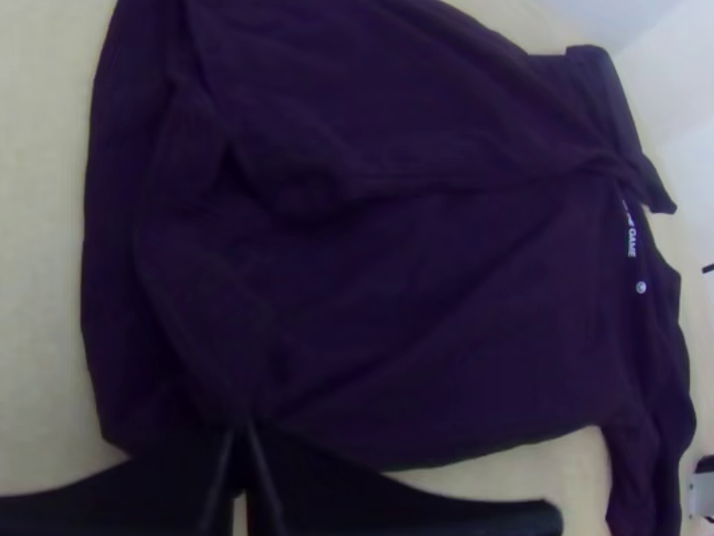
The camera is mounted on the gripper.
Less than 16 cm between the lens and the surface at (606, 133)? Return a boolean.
false
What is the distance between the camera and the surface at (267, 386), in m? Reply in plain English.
The surface at (267, 386) lies at roughly 0.157 m from the camera.
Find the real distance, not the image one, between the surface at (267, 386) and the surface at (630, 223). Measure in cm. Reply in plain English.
The direct distance between the surface at (267, 386) and the surface at (630, 223) works out to 36.1 cm.
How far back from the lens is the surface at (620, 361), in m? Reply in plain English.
The estimated depth of the surface at (620, 361) from the camera is 0.297 m.
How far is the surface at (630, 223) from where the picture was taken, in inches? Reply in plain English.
Seen from the camera, the surface at (630, 223) lies at a depth of 14.4 in.
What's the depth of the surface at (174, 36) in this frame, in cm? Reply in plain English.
From the viewpoint of this photo, the surface at (174, 36) is 19.0 cm away.
